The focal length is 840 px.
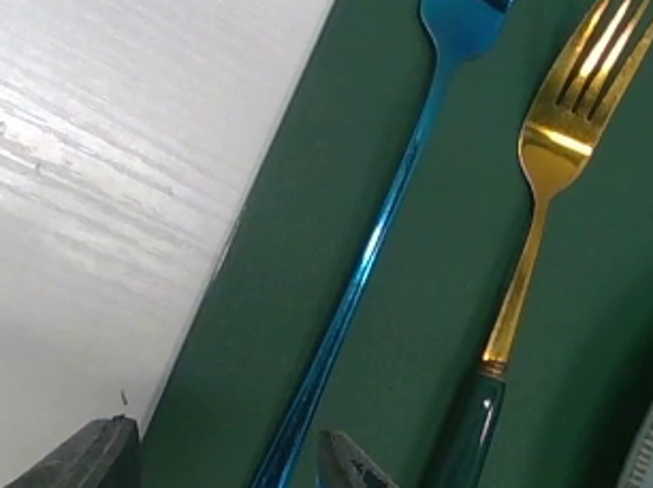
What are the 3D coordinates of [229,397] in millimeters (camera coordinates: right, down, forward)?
(-25, 39, 210)

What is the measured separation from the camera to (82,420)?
7.74 inches

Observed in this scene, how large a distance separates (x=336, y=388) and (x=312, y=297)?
26 millimetres

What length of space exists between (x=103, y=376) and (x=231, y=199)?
0.054 metres

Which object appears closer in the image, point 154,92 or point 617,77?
point 154,92

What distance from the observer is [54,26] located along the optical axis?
0.195 metres

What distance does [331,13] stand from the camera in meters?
0.220

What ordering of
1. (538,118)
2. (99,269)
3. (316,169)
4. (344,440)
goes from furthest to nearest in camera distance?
(538,118) > (316,169) > (99,269) > (344,440)

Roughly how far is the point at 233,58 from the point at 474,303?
93 millimetres

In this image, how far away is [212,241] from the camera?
20.9cm

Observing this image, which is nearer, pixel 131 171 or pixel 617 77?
pixel 131 171

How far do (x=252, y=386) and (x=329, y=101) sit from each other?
7.5 centimetres

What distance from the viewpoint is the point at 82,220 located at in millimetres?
197

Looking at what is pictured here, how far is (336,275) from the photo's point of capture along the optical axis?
0.221 meters

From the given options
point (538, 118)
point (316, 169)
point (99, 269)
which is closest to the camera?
point (99, 269)

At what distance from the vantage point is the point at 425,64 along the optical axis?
229 mm

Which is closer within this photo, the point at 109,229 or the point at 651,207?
the point at 109,229

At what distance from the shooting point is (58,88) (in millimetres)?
195

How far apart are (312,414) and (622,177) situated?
115mm

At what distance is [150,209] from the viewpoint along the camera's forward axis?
7.99 inches

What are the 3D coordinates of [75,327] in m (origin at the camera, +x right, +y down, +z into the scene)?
(-0.060, 0.020, 0.196)

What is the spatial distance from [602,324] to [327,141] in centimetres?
10.1

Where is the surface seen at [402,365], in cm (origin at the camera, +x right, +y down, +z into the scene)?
(2.0, 3.3, 22.8)
